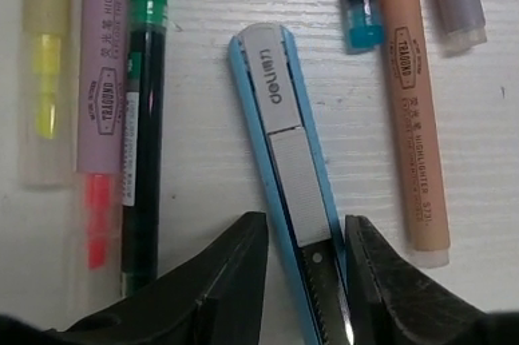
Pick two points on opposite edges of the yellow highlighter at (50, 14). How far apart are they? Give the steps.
True span ≈ 1.2 cm
Edge pixels: (22, 14), (70, 14)
Apparent span = 70 - 22 = 48 px
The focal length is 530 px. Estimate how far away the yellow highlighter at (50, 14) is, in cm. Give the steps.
Distance = focal length × true span / apparent span = 530 × 1.2 / 48 = 13.2 cm
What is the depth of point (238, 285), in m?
0.100
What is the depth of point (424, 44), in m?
0.149
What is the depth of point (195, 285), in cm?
9.2
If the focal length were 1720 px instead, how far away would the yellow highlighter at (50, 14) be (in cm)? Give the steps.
Distance = focal length × true span / apparent span = 1720 × 1.2 / 48 = 43.0 cm
